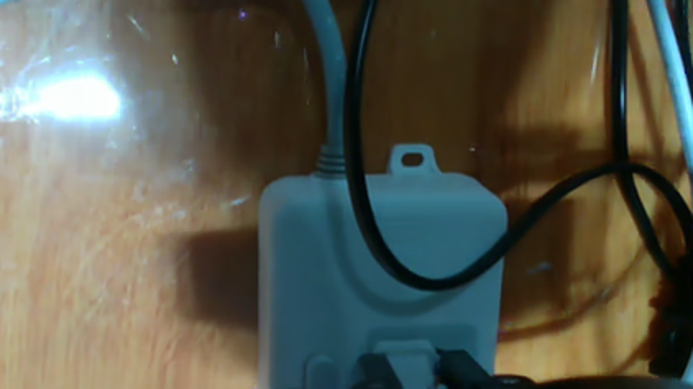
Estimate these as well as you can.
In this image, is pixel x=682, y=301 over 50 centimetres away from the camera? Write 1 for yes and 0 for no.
0

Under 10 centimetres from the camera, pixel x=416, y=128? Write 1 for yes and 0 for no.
0

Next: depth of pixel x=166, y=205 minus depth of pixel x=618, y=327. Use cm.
Approximately -4.6 centimetres.

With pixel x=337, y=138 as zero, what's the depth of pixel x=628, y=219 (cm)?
Approximately 4.4 centimetres.

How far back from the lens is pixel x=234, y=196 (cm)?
Approximately 23.1 centimetres.

